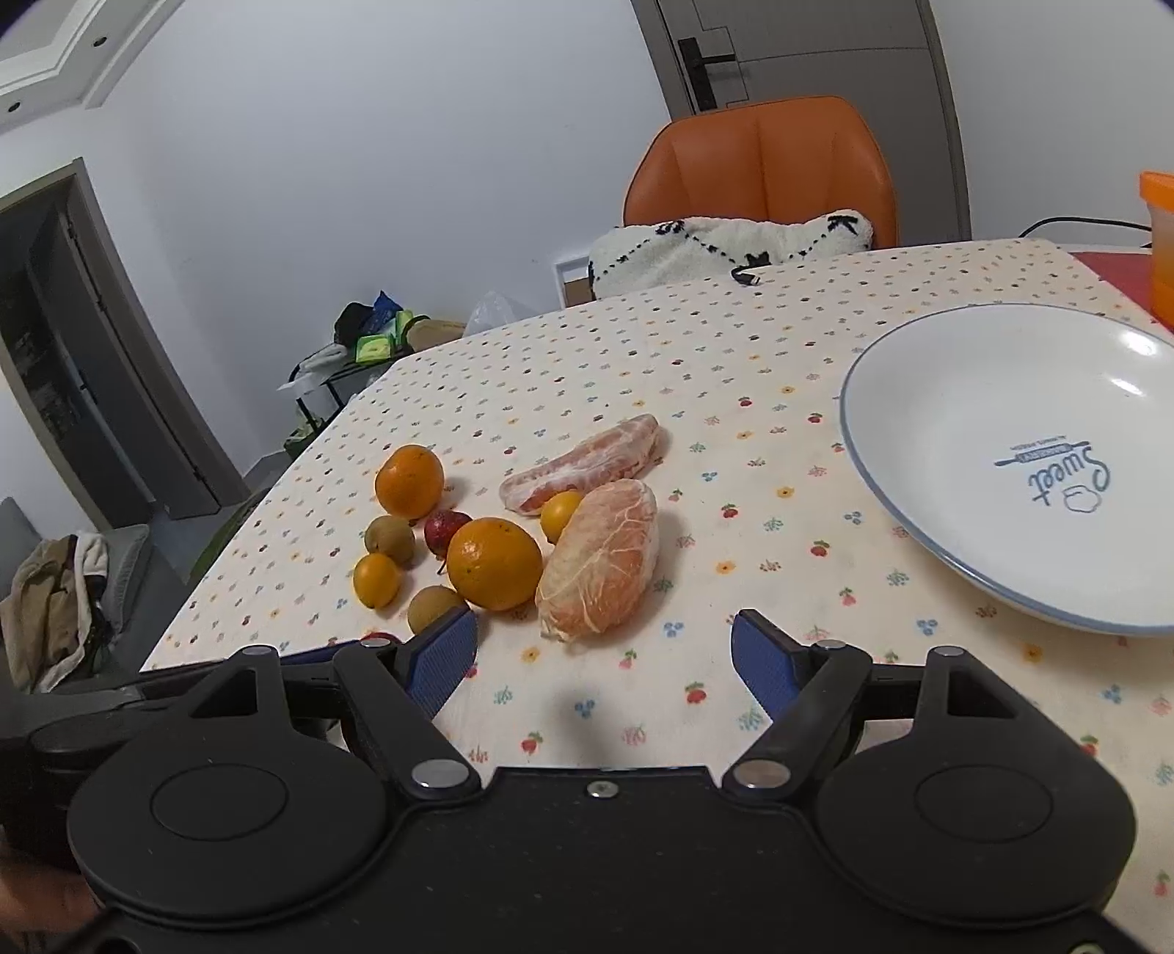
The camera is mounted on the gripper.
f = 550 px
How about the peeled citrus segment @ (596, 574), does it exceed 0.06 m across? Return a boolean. False
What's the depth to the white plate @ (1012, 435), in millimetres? About 192 mm
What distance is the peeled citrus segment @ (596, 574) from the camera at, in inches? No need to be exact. About 8 in
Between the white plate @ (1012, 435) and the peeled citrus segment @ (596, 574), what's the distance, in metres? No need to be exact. About 0.19 m
